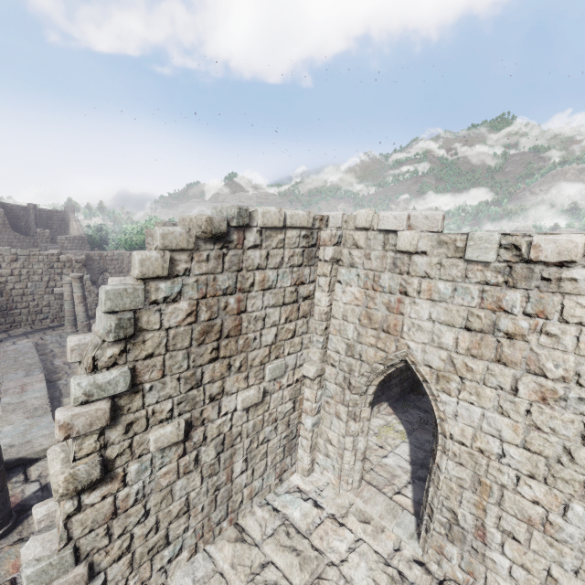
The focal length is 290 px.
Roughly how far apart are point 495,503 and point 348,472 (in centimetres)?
313

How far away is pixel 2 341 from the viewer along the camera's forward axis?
1605 cm

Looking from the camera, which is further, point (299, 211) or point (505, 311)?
point (299, 211)

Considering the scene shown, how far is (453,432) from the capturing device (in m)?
5.42

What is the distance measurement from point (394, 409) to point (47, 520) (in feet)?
34.5

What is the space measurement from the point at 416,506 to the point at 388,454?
173 centimetres

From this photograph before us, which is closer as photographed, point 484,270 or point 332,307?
point 484,270

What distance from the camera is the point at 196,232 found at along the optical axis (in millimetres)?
4773

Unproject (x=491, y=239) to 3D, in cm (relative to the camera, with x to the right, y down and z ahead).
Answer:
(315, -85, 463)

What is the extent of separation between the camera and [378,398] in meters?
10.9

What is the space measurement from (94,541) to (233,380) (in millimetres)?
3073

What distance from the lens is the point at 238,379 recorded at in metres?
5.95

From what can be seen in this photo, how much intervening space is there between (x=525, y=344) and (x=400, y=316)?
6.53 ft

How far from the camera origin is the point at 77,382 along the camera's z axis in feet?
12.9

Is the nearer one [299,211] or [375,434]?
[299,211]

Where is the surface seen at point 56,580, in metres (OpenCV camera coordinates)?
(-3.34, 4.08, 4.14)

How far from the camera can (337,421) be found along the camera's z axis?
725cm

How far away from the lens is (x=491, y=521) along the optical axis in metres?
5.13

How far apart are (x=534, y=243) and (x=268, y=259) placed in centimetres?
433

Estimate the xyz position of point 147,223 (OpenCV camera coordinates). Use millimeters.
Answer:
(-26360, -12556, 53219)

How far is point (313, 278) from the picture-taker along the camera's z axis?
6.91m

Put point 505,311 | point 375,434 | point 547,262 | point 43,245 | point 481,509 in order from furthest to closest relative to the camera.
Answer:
point 43,245 > point 375,434 > point 481,509 > point 505,311 > point 547,262

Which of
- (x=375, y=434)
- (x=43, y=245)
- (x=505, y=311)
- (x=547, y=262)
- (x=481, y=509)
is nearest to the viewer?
(x=547, y=262)
